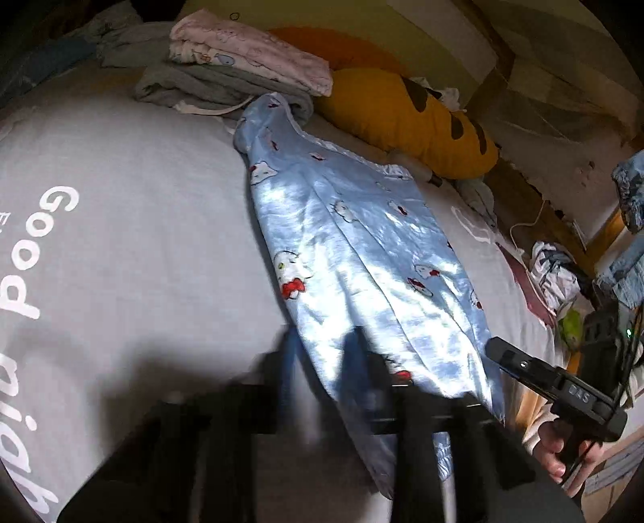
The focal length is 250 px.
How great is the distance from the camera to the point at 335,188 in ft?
0.717

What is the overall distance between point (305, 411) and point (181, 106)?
0.378 metres

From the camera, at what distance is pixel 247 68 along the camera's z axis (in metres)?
0.263

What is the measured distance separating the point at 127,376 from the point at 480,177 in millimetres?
1006

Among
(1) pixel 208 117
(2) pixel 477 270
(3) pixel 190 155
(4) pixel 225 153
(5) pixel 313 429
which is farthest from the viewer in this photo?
(2) pixel 477 270

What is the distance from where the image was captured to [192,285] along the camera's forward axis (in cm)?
11.8

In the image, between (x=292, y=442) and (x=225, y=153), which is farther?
(x=225, y=153)

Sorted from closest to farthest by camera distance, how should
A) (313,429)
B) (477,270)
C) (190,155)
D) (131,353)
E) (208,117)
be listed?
(131,353) → (313,429) → (190,155) → (208,117) → (477,270)

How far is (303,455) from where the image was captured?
0.089m

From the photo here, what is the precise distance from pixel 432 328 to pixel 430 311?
1.1 cm

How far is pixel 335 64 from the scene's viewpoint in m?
0.631

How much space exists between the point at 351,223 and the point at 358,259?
0.036 metres

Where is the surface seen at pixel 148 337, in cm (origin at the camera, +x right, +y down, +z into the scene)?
(-7.8, 3.2, 8.8)

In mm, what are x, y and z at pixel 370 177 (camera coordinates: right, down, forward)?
(67, -123, 314)

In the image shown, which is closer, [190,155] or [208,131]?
[190,155]

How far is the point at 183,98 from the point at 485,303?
51.2 centimetres

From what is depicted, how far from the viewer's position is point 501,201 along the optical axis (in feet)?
2.895

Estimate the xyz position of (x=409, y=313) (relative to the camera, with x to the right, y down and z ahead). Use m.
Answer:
(0.052, 0.027, 0.136)

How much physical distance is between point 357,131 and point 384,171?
184 mm

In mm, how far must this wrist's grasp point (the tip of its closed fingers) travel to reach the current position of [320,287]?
24

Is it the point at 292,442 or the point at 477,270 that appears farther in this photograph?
the point at 477,270

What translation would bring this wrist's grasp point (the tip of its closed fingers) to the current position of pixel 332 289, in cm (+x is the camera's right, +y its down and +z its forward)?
(0.7, -2.3, 0.4)

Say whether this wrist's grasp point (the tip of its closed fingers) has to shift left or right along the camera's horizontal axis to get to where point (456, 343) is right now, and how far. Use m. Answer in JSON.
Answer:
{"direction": "right", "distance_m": 0.083}

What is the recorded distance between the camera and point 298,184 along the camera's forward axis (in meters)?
0.183

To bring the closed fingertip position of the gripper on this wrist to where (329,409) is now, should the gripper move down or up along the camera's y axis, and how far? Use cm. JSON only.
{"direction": "down", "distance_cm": 3.7}

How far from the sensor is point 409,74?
82.3cm

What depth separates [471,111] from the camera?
100.2 centimetres
